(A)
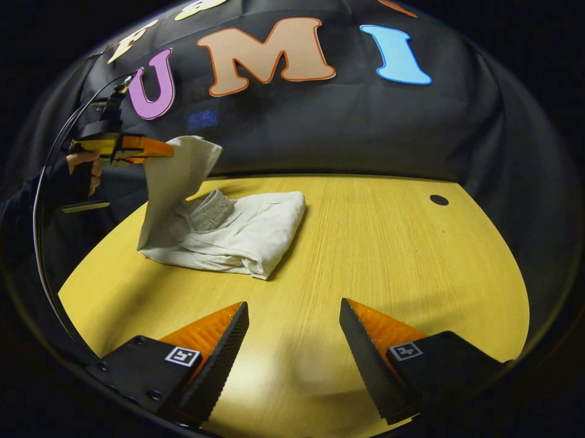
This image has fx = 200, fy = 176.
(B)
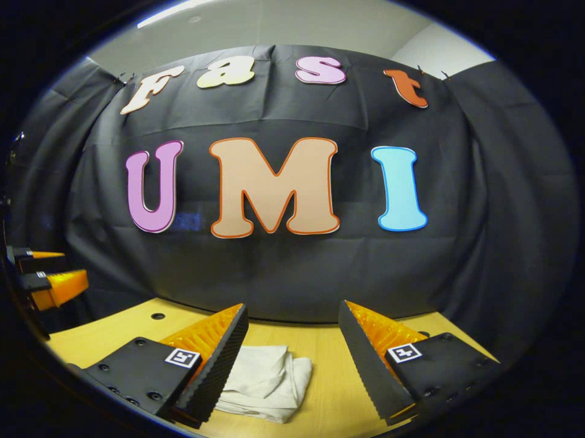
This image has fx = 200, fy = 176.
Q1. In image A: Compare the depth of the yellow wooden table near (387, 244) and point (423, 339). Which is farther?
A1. The yellow wooden table near (387, 244).

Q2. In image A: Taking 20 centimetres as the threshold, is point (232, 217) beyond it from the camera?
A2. Yes.

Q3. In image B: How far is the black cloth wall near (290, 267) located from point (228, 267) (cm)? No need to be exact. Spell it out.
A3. Eighteen centimetres.

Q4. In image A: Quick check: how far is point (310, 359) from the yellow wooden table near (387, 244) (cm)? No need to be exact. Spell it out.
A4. Twenty-five centimetres.

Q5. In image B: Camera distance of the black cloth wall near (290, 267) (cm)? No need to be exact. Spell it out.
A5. Fifty-two centimetres.

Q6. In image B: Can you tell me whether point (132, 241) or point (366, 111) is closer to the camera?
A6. Point (366, 111).

